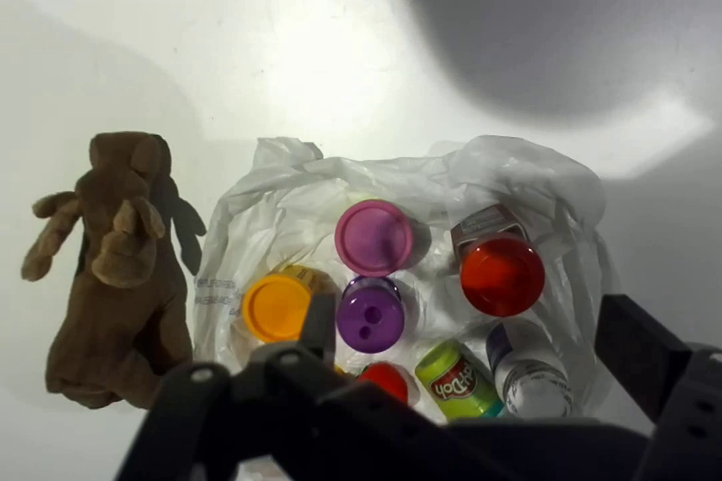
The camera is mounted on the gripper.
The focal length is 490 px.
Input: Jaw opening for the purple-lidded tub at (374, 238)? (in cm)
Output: It's about 5.1 centimetres across.
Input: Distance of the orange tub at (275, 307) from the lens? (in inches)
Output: The orange tub at (275, 307) sits about 13.3 inches away.
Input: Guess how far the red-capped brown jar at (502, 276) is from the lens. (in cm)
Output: Somewhere near 25.4 centimetres.
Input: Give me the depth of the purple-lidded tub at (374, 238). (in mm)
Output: Estimated at 316 millimetres.
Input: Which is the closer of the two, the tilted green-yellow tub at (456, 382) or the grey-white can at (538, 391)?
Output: It looks like the grey-white can is nearer.
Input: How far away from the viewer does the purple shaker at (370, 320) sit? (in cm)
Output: I'd estimate 32.1 centimetres.
